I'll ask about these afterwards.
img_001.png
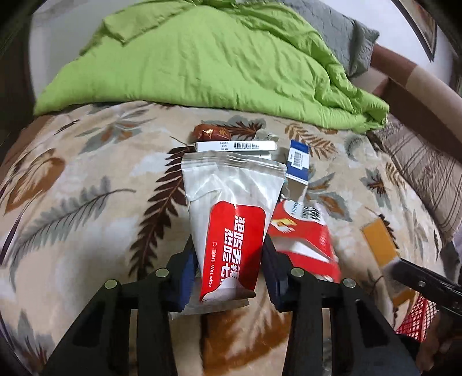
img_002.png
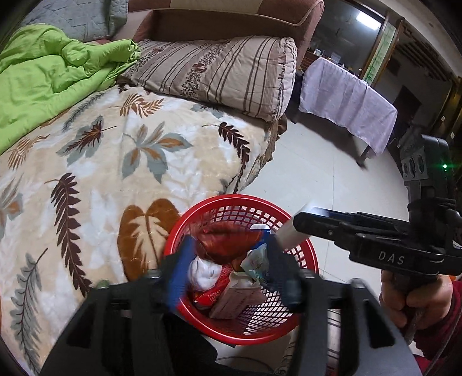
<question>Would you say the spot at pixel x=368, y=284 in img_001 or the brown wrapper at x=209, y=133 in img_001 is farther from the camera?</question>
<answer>the brown wrapper at x=209, y=133 in img_001</answer>
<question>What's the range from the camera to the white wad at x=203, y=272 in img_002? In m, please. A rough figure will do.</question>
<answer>~0.25 m</answer>
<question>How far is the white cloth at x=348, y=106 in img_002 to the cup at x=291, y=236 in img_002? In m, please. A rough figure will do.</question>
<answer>~1.76 m</answer>
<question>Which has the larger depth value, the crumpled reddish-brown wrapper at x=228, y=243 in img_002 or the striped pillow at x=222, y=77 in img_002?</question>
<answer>the striped pillow</answer>
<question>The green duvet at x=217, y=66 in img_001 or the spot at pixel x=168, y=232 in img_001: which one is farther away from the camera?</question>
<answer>the green duvet at x=217, y=66 in img_001</answer>
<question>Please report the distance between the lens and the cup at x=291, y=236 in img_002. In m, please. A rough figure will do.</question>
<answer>~0.16 m</answer>
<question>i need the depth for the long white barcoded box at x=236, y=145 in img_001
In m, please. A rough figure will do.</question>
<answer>~0.23 m</answer>
